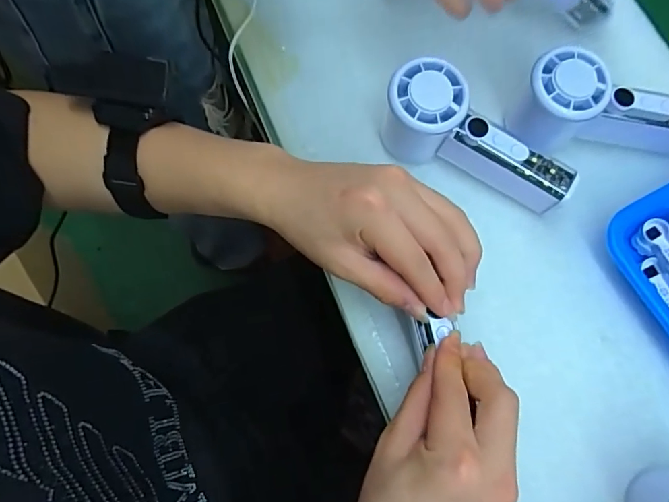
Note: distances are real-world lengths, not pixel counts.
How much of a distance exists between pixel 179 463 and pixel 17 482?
0.526 ft

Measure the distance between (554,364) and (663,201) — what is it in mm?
150

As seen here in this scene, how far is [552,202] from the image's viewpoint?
1.126ft

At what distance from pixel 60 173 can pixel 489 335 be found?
1.084 feet

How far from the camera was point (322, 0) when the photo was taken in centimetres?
46.4

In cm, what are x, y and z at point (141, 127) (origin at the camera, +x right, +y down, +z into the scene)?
(-12.9, -8.1, 32.3)

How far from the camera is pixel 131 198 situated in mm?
344

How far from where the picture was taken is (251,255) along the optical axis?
101.2 centimetres

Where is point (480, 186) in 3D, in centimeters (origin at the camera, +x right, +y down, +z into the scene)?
(11.7, -5.0, 37.2)

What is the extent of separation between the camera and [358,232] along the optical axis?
0.28 meters

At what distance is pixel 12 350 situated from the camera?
0.27 metres

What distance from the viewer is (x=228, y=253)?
1.02m

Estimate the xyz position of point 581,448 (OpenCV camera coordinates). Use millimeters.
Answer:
(181, 145, 318)

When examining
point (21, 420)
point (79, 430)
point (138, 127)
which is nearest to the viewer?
point (21, 420)

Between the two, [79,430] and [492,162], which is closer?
[79,430]

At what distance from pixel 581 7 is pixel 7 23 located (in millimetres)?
484

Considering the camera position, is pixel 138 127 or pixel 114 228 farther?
pixel 114 228

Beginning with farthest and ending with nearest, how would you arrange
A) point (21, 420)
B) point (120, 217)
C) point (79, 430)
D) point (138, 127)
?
point (120, 217) > point (138, 127) > point (79, 430) > point (21, 420)

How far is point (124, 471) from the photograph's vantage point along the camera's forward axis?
0.976ft

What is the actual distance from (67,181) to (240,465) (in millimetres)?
294

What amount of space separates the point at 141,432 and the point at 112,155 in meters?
0.20

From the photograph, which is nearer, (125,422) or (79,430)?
(79,430)

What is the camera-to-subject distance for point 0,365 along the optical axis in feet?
0.82
